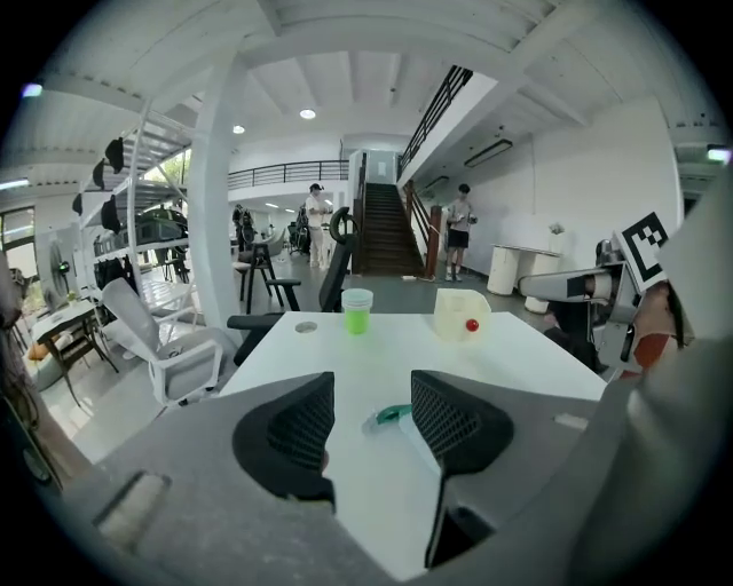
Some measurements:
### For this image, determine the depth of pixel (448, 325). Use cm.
40.4 cm.

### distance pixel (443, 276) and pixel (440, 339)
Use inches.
119.8 in.

